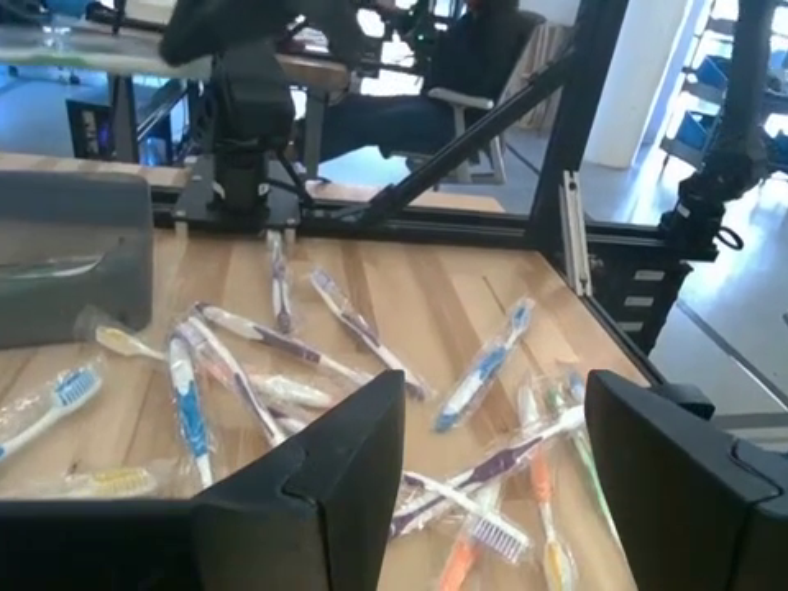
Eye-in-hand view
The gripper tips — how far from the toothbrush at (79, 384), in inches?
13.0 in

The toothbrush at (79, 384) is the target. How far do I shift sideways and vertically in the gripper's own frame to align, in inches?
9.7 in to the left, 4.2 in down

